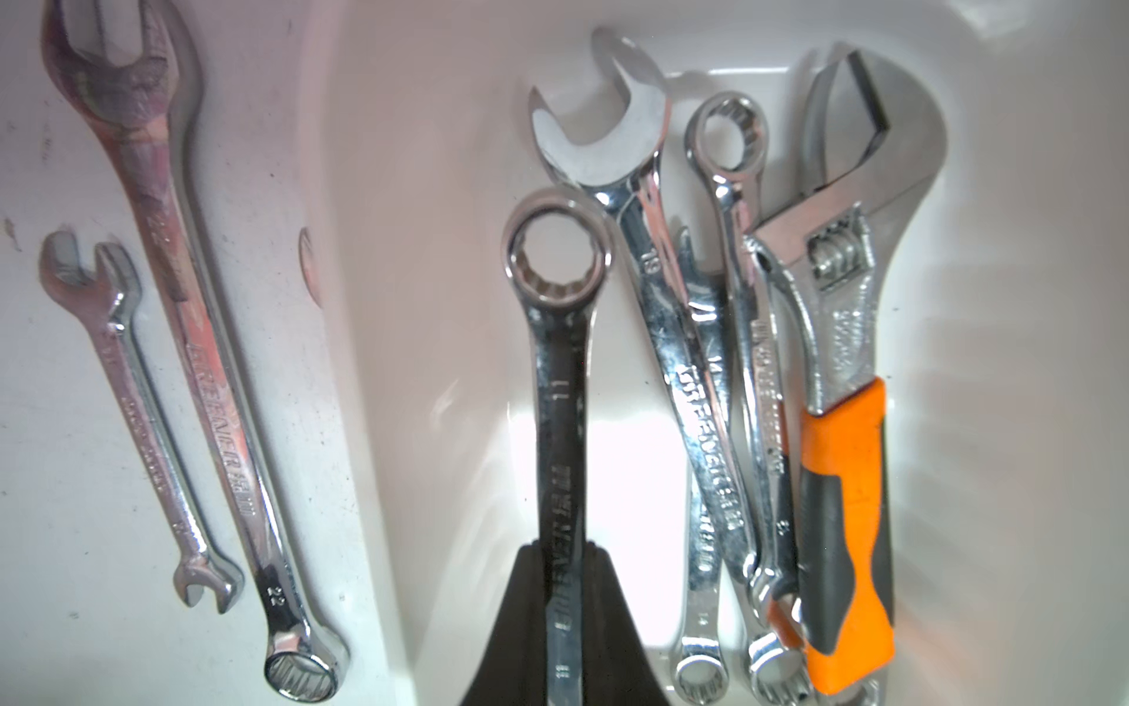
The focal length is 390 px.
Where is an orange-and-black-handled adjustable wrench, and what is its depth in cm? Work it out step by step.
Location: (832, 236)
Edges: (805, 636), (865, 53)
Apparent size = √((865 − 805)² + (636 − 53)²) = 586 px
Actual size ≈ 16.9 cm
Depth = focal length × actual size / apparent size = 390 × 16.9 / 586 = 11.2 cm
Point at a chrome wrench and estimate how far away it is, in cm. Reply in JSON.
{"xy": [782, 685], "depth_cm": 15.9}
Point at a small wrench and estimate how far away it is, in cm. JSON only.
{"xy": [554, 371], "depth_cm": 8.1}
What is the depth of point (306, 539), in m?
0.167
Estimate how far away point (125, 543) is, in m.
0.175
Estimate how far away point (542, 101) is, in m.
0.116
